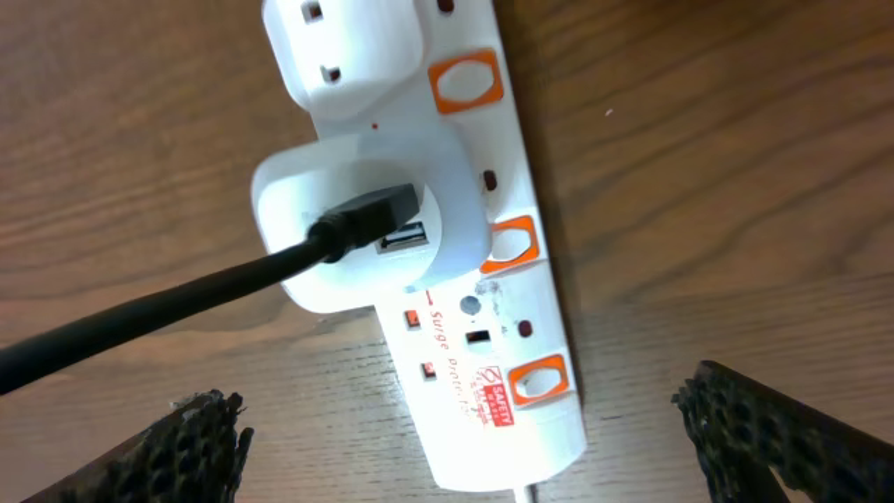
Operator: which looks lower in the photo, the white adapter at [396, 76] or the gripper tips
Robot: The gripper tips.
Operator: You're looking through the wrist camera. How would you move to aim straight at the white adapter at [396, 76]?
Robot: Left by 1.5 cm / up by 6.2 cm.
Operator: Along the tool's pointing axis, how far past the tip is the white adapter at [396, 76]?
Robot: ~7.5 cm.
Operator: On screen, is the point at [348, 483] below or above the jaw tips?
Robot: Below.
